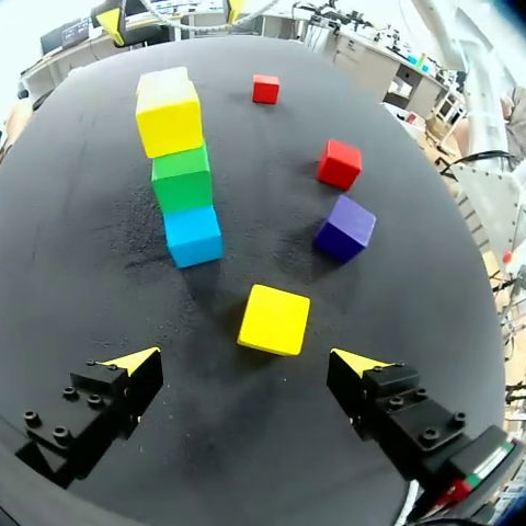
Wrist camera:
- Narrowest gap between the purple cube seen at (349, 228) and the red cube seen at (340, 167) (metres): 0.039
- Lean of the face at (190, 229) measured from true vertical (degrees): 83
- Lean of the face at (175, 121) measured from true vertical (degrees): 7
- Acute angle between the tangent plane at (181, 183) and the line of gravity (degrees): 5
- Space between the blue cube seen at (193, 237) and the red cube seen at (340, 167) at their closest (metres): 0.105
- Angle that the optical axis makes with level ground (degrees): 66
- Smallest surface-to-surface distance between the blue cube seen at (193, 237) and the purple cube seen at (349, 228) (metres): 0.063
